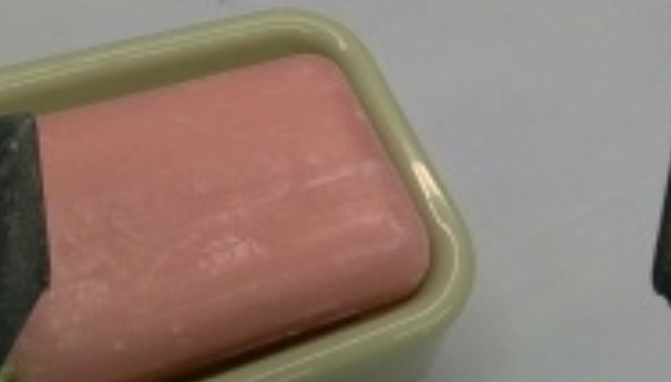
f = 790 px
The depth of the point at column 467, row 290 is 15.9 cm.
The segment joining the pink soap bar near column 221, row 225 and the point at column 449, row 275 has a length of 4.7 cm.
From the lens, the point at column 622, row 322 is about 19.7 cm away.
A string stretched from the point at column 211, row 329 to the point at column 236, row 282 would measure 0.9 cm.
